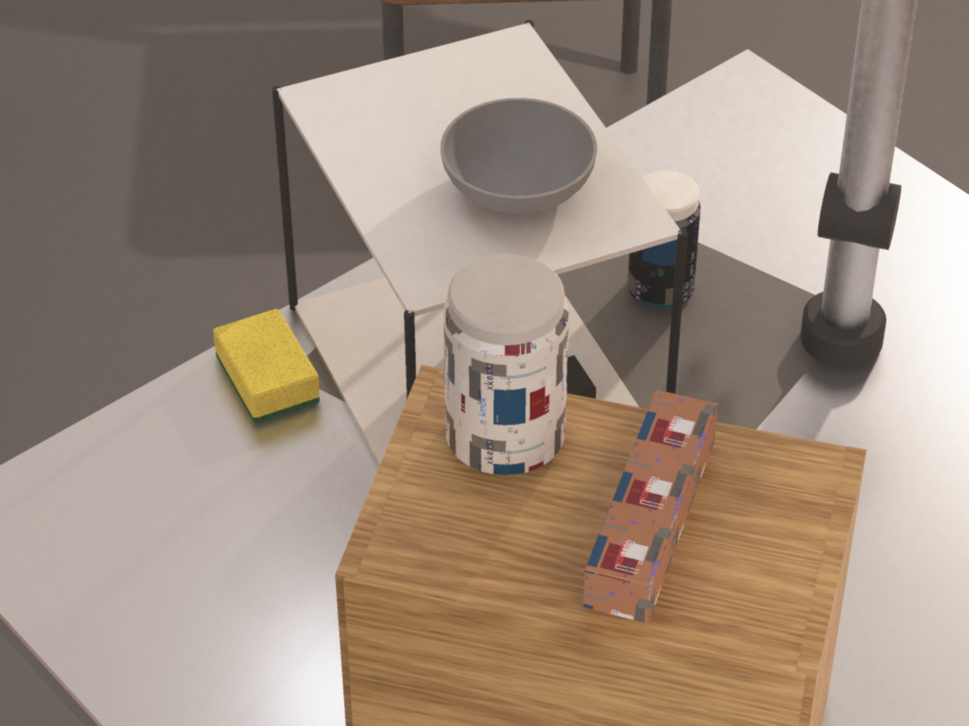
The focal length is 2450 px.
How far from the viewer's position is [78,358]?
3524 millimetres

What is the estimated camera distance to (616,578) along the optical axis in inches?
63.56

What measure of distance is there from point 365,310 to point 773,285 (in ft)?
1.25

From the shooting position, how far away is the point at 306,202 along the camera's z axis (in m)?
3.77

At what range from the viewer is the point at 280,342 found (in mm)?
2191

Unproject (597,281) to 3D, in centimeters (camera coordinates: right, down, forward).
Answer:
(10.6, -7.6, 229.7)

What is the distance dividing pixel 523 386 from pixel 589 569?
136mm

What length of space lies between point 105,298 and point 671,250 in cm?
158.0

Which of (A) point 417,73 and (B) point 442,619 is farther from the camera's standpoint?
(A) point 417,73

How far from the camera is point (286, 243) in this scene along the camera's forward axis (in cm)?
221.1

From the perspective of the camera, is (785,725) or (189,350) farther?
(189,350)

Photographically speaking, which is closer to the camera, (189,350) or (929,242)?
(929,242)

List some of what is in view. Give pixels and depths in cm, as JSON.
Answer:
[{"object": "sponge", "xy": [266, 365], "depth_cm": 217.0}, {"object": "jar", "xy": [505, 364], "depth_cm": 164.7}]

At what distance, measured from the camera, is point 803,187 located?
2.39 meters

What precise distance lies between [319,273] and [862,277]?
1607 mm

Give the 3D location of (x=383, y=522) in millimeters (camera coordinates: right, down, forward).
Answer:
(-70, 111, 1701)

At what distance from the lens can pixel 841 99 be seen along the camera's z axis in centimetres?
394.3

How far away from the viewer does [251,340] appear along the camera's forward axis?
2192 millimetres
